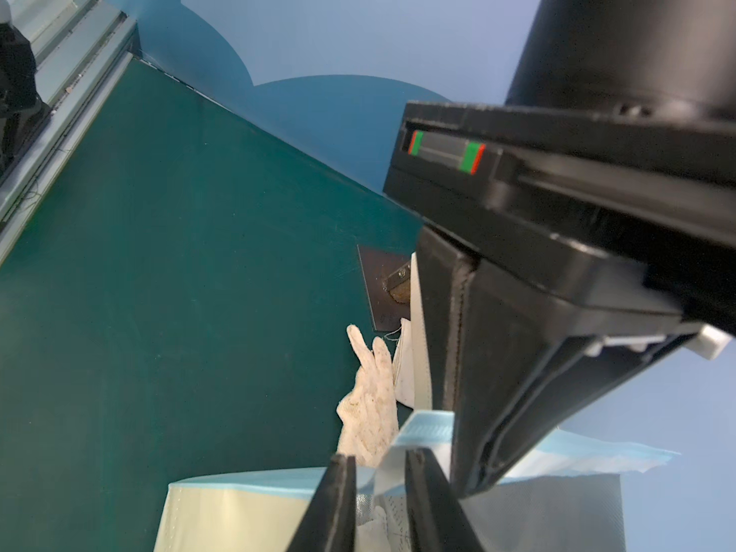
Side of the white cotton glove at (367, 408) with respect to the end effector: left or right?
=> left
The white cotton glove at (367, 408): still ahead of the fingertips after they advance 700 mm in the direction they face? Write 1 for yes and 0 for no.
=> 0
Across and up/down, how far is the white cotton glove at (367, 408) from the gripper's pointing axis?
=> left by 13 mm; down by 241 mm
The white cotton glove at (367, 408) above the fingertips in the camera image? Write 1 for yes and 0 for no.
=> 1
